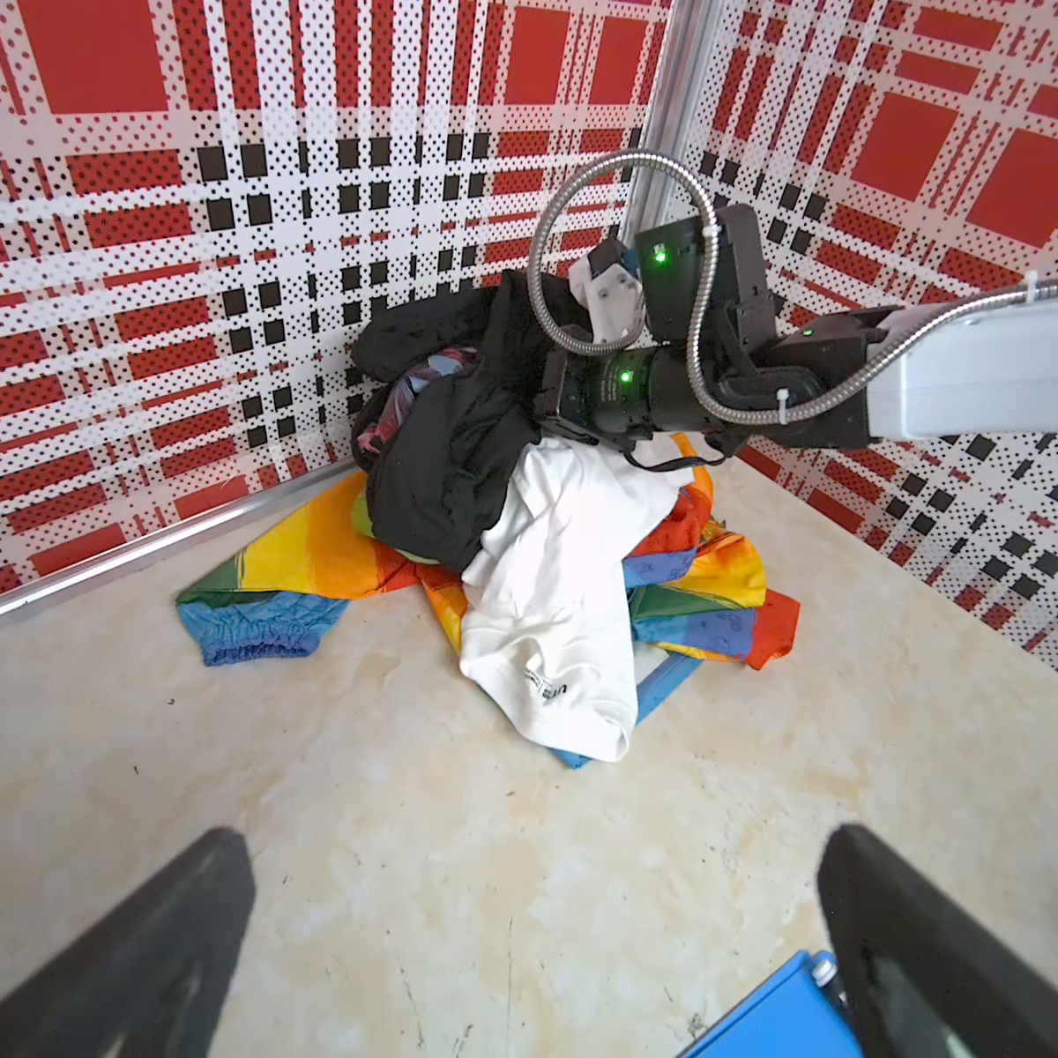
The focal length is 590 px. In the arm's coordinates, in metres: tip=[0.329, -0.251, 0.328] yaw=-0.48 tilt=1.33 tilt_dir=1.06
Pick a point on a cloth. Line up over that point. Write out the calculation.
Cloth: at (548, 655)
Going straight down, the gripper lands: below the image
Error right in the image ≈ 0.050 m
Error up in the image ≈ 0.245 m
Image right, in the arm's axes = (cos(yaw), sin(yaw)) = (cos(-0.48), sin(-0.48)) = (0.887, -0.462)
Image up, in the arm's axes = (-sin(yaw), cos(yaw)) = (0.462, 0.887)
Move = error right * image right + error up * image up = 0.050 * (0.887, -0.462) + 0.245 * (0.462, 0.887) = (0.158, 0.194) m
Goal = tip + move = (0.329, -0.251) + (0.158, 0.194) = (0.487, -0.057) m
Distance to move = sqrt(0.158^2 + 0.194^2) = 0.250 m
Lined up already (within 0.02 m)? 0.250 >= 0.02, so no
